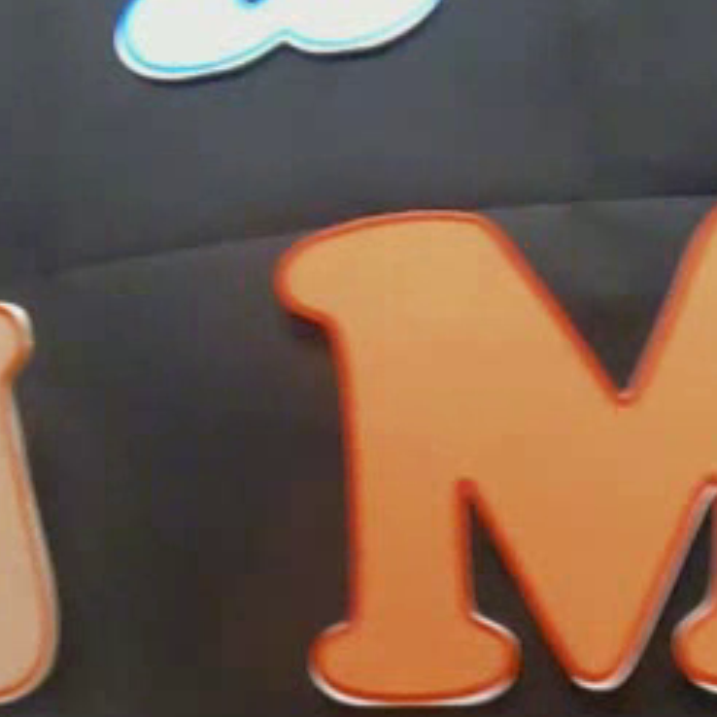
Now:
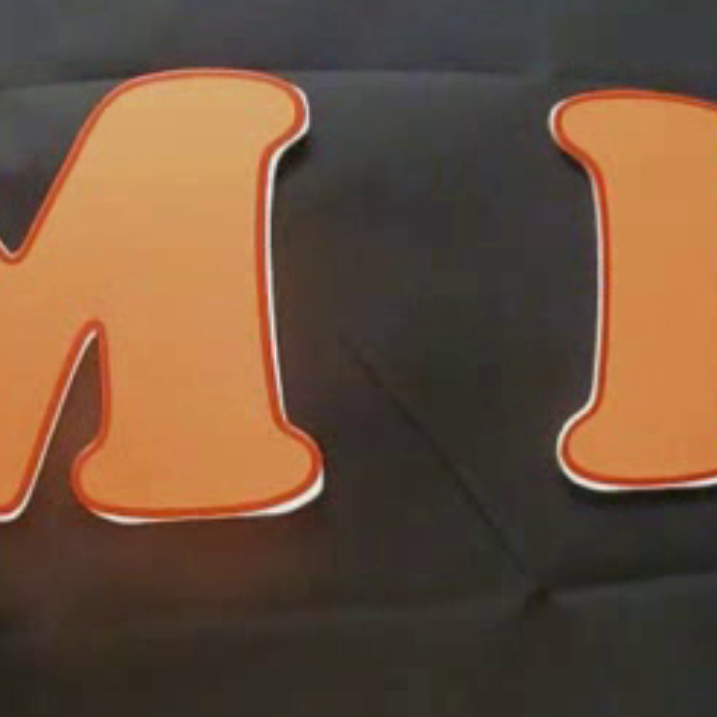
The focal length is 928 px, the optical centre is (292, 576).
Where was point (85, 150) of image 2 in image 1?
[695, 278]
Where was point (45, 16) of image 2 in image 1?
[612, 117]
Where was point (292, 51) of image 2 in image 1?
out of view
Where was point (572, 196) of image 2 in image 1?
out of view
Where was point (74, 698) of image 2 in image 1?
out of view
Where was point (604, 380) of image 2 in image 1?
out of view
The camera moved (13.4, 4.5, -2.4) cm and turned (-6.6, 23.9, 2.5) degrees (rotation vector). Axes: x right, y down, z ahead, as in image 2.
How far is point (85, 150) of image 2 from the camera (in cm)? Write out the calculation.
In image 1: (695, 278)
Lens distortion: too large to triangulate
Depth ≈ 49.1 cm
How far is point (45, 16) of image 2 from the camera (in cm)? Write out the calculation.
In image 1: (612, 117)
Lens distortion: too large to triangulate
Depth ≈ 47.2 cm
